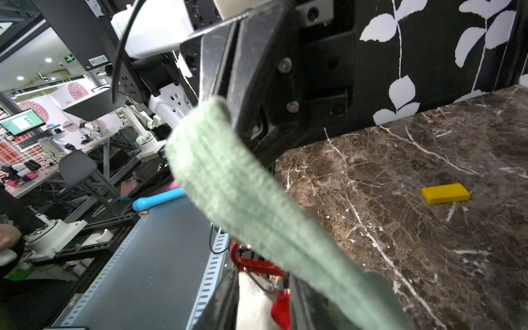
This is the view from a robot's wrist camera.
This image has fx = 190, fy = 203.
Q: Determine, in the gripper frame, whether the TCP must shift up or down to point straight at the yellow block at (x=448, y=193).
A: down
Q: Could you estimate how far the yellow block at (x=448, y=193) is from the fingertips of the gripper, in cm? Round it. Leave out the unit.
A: 42
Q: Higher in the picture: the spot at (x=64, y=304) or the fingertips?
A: the fingertips
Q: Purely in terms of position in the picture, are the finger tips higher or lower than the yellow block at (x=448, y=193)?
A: lower
